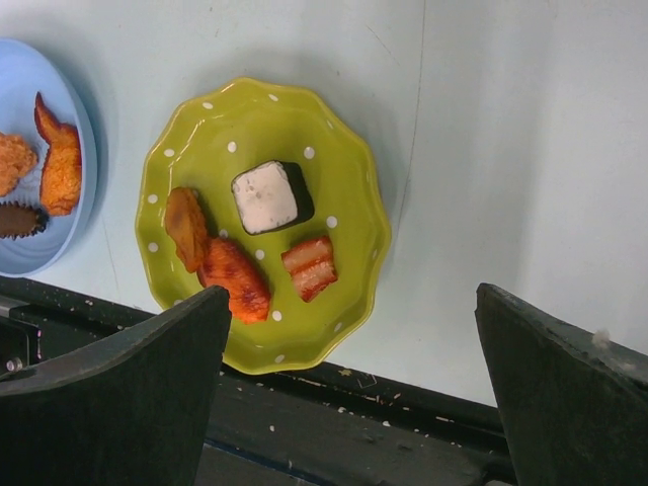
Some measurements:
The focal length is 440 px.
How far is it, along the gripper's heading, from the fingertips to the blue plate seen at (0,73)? Measured along the approach axis, the fingertips are short of the blue plate seen at (0,73) by 0.273 m.
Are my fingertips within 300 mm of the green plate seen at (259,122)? Yep.
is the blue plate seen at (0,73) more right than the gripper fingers Nope.
